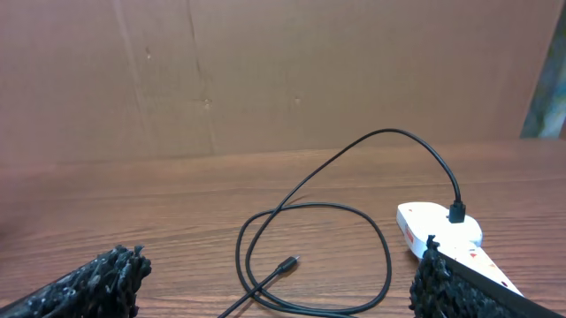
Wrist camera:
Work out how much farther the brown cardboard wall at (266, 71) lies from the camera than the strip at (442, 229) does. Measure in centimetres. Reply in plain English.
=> 28.3 centimeters more distance.
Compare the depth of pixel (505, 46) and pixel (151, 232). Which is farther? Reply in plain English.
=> Farther: pixel (505, 46)
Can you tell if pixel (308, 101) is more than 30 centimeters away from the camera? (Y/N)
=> Y
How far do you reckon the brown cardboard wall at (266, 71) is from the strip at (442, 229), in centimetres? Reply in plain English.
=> I'd say 42.0 centimeters.
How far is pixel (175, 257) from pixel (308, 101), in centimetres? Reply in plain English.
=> Estimated: 38.4 centimeters.
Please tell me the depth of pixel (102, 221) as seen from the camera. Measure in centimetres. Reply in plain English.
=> It's about 44.7 centimeters away.
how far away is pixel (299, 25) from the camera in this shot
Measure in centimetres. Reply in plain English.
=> About 53.3 centimeters.
